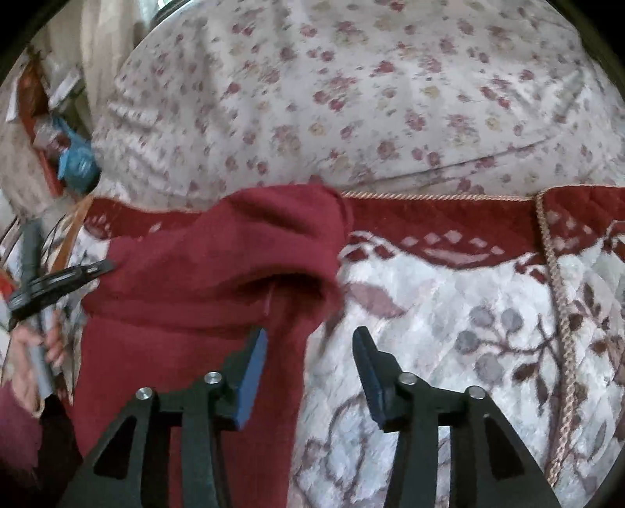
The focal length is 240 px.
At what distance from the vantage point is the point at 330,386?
15.7 cm

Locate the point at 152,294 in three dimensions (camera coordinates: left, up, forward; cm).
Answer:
(17.9, -2.8, 23.3)

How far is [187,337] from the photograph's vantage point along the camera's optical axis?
0.652 feet

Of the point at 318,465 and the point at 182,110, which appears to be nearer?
the point at 318,465

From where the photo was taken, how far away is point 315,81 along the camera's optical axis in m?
0.285

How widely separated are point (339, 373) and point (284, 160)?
313 mm

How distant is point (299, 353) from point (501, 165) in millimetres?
347

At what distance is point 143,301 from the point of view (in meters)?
0.235

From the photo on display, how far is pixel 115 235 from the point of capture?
0.474m

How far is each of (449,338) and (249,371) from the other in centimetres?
15.7

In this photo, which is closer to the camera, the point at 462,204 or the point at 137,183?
the point at 462,204

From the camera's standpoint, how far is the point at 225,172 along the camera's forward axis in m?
0.393

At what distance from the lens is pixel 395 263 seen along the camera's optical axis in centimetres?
23.0

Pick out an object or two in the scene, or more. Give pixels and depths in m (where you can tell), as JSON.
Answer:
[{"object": "cream bedspread", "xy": [449, 351], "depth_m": 0.155}, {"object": "blue bag", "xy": [78, 163]}]

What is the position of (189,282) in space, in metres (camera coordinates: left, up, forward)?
(0.121, -0.013, 0.223)

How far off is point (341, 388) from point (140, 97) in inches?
29.35

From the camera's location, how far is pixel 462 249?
0.225m

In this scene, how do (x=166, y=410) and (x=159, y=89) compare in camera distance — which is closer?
(x=166, y=410)
